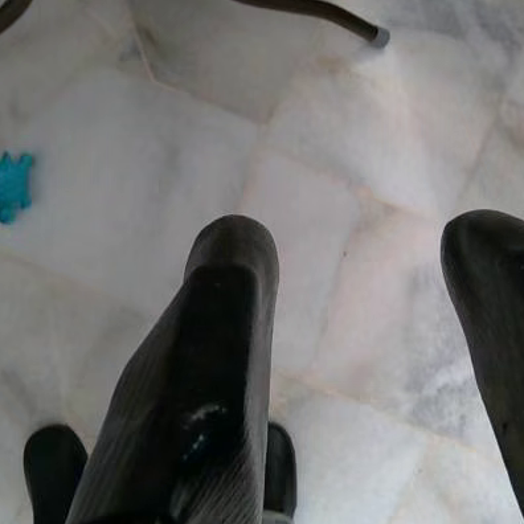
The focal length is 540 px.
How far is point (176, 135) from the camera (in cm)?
71.3
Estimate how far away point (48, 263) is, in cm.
66.8
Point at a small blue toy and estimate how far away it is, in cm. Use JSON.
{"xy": [4, 185], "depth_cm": 66.8}
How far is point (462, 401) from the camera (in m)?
0.651
